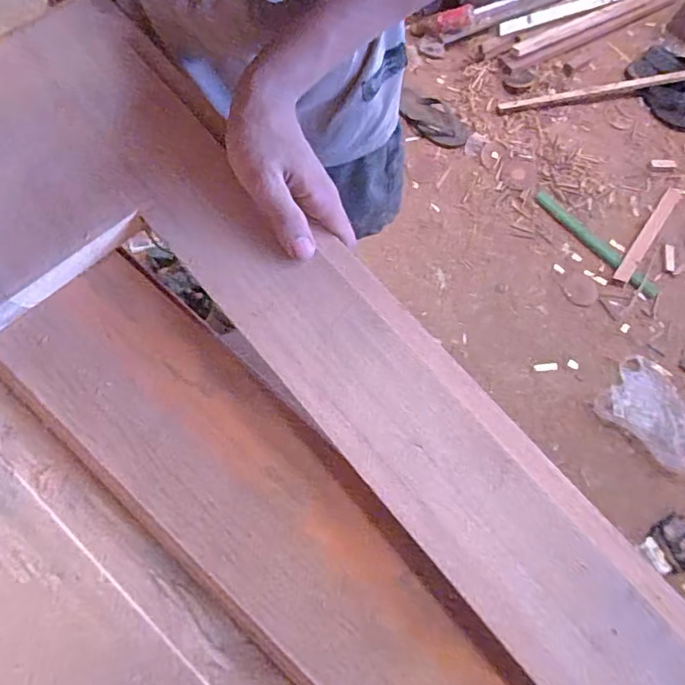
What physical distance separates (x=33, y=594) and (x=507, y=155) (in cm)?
150.8

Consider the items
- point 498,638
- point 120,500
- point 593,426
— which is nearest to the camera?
point 498,638

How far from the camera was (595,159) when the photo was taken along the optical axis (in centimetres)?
150.5

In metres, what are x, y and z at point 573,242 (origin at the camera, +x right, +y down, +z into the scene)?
(0.646, -0.292, 1.446)

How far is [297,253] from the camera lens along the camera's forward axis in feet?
1.075

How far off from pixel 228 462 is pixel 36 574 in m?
0.126

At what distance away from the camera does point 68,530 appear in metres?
0.333

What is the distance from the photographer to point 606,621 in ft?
1.000

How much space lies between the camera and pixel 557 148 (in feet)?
4.979

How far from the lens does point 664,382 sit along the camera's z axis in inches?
53.35

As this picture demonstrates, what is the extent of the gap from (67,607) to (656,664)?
325mm

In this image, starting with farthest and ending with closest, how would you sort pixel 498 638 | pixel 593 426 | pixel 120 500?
pixel 593 426 → pixel 120 500 → pixel 498 638

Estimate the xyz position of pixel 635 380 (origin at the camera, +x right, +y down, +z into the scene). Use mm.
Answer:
(729, 80, 1343)

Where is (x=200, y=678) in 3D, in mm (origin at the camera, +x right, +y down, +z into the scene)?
(-81, 184, 323)

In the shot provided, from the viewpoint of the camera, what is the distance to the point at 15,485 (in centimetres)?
33.4

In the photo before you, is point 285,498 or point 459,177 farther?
point 459,177

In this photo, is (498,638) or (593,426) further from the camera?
(593,426)

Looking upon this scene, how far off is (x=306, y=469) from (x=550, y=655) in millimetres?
160

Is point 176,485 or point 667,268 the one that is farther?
point 667,268

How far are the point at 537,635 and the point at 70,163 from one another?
1.326ft

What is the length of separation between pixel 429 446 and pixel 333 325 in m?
0.092

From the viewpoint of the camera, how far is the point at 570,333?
4.589 ft

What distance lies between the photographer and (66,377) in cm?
34.3
